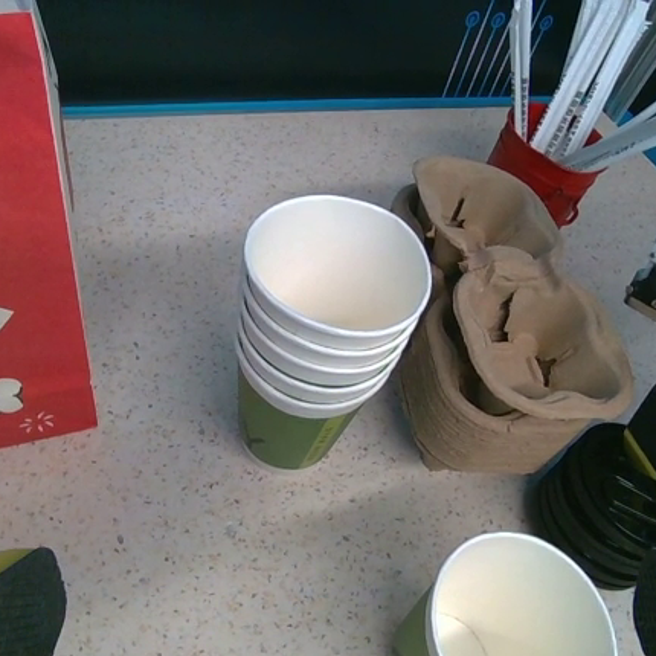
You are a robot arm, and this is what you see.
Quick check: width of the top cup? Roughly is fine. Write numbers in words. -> nine centimetres
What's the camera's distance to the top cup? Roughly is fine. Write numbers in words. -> thirty centimetres
